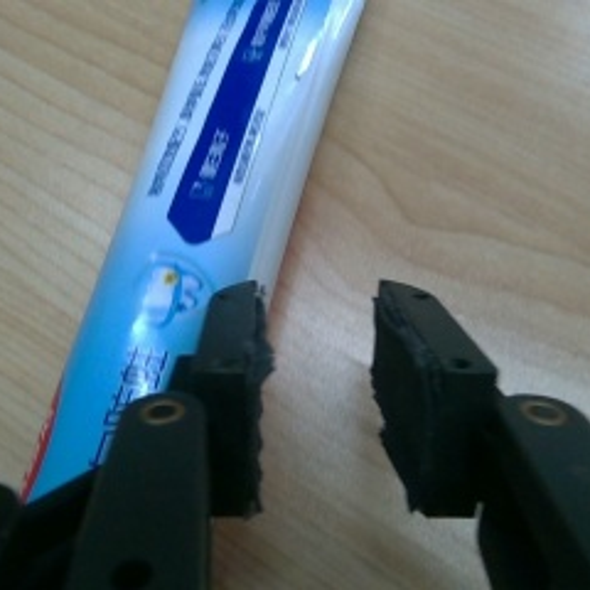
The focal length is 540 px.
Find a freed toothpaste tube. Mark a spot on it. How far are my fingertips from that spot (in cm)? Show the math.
Where the fingertips would meet: pixel (314, 325), depth ≈ 11.2 cm
Freed toothpaste tube: pixel (197, 239), depth ≈ 11.4 cm
Forward = object depth - fingertip depth = 11.4 - 11.2 = 0.2 cm
Right of the fingertips ≈ -2.5 cm
Down from the fingertips ≈ -1.8 cm
Total distance = sqrt(forward^2 + right^2 + down^2) = sqrt(0.2^2 + (-2.5)^2 + (-1.8)^2) = 3.1 cm
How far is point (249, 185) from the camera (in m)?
0.121
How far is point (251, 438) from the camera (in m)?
0.075
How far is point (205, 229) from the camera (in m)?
0.115
